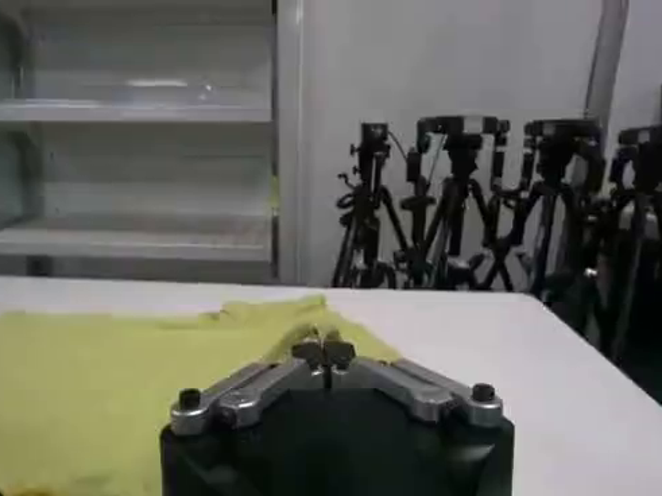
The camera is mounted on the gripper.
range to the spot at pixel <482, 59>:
1.7 metres.
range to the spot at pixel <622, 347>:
1.3 metres.
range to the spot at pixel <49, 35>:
1.5 metres.
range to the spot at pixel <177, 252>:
1.2 metres.
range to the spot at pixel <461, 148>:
1.3 metres.
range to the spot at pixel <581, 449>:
0.4 metres.
